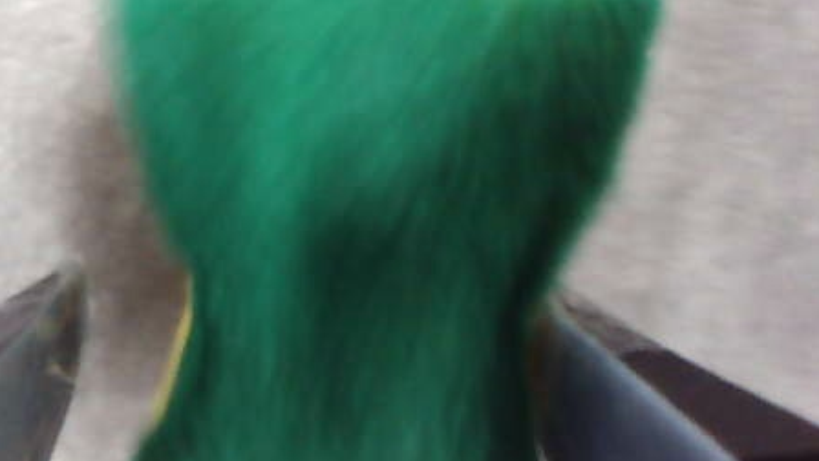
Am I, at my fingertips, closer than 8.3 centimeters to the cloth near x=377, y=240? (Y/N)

Y.

